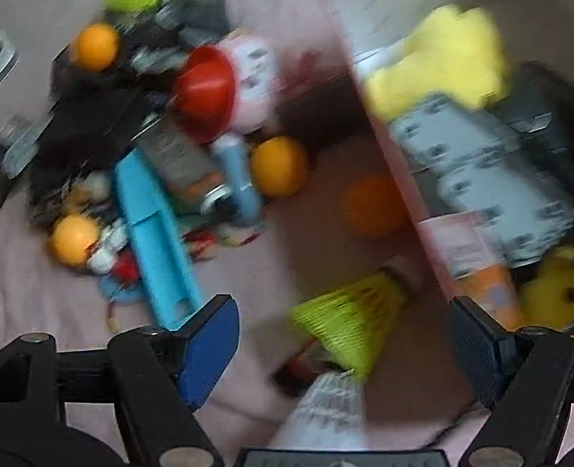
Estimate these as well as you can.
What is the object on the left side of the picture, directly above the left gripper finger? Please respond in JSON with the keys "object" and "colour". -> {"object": "long, narrow, rectangular tray-like item", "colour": "blue"}
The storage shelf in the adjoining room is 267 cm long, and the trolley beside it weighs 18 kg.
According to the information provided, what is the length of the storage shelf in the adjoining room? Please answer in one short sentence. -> The storage shelf in the adjoining room is 267 cm long.
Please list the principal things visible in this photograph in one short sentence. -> The photograph shows several orange balls, a long blue object, a rounded red object, a yellow-green cone-shaped object, a whitish object, other assorted small items, and two dark gripper fingers.
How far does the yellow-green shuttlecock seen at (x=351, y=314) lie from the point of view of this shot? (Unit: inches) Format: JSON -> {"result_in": 11.3}
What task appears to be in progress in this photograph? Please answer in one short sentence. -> The gripper appears to be reaching towards a collection of small assorted items, possibly to pick one up.
